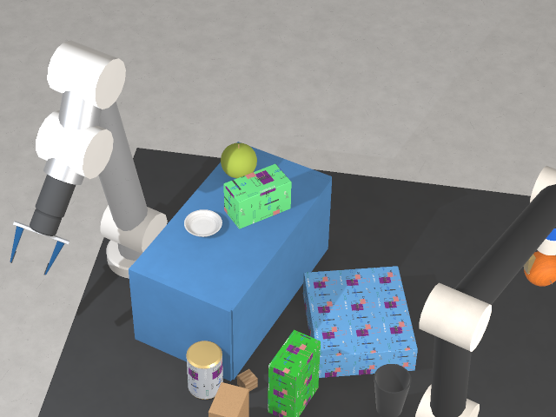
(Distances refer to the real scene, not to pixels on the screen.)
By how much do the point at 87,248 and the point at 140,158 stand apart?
1.131 m

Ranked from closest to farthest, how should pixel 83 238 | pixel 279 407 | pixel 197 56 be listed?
1. pixel 279 407
2. pixel 83 238
3. pixel 197 56

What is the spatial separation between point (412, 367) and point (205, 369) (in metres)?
0.454

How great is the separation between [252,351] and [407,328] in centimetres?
33.7

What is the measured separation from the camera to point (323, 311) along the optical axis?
2866 mm

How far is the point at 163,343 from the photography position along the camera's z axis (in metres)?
2.852

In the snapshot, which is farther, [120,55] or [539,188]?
[120,55]

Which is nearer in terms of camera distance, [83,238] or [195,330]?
[195,330]

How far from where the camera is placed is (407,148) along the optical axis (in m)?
4.759

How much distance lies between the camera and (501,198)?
10.601 feet

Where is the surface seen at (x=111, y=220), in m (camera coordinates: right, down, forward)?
(-0.372, 0.026, 2.959)

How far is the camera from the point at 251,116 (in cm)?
487.1

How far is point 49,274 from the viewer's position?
14.084 ft

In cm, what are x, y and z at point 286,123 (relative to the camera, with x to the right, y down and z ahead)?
(3.0, -31.0, 484.6)

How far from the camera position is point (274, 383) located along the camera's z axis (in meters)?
2.683

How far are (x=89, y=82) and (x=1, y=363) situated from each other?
1739mm

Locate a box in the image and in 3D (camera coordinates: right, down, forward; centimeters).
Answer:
[257,195], at (-4.3, -2.7, 279.1)

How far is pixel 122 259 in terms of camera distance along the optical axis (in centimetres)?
302.0
